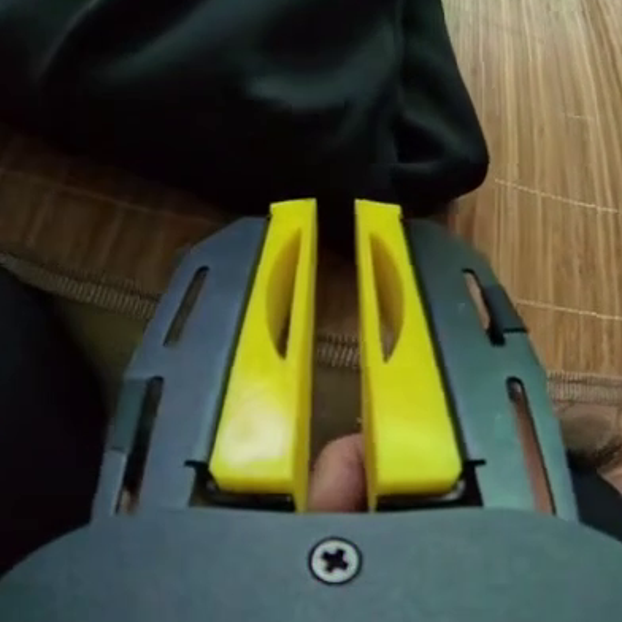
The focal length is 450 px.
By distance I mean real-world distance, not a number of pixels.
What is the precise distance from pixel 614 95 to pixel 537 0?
12.2cm

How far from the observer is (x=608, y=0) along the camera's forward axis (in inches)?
13.37

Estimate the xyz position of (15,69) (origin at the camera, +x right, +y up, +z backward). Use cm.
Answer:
(-16.0, 11.8, -18.2)

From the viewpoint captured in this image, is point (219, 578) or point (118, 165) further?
point (118, 165)

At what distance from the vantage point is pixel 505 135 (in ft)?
0.899

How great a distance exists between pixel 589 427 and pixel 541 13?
36.0 centimetres

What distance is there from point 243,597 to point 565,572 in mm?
40

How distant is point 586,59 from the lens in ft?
1.006

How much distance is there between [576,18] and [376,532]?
1.566 feet

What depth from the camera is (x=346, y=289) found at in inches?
9.27

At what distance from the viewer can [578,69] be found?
30.1 centimetres

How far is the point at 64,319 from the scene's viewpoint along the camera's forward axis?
228 millimetres

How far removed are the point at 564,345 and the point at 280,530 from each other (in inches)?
9.77

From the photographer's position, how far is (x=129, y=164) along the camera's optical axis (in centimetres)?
22.4

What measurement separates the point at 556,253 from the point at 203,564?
0.277 m

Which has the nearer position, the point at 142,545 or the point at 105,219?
the point at 142,545

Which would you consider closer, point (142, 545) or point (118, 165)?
point (142, 545)

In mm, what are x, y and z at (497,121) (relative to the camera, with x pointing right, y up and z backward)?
(132, 131, -276)

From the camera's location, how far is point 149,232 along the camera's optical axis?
0.757 ft

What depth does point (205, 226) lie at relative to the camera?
0.771ft

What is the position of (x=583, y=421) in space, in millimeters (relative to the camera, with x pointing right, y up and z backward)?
(171, -77, -251)
